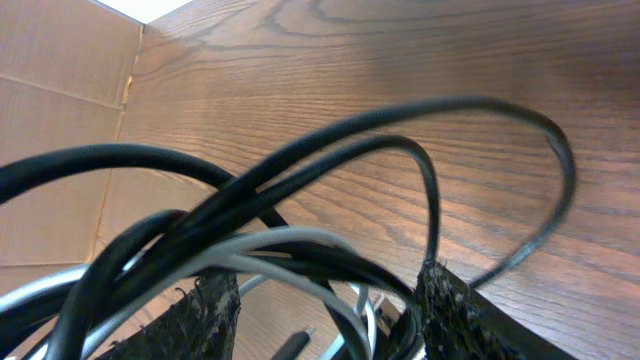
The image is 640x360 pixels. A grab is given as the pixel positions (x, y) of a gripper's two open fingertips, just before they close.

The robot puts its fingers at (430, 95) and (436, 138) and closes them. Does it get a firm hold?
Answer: No

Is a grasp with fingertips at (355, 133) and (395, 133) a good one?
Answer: Yes

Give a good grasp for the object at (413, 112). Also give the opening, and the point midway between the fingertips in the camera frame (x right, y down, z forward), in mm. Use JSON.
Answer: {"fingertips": [[369, 147], [421, 82]], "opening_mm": 66, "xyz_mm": [63, -51, 266]}

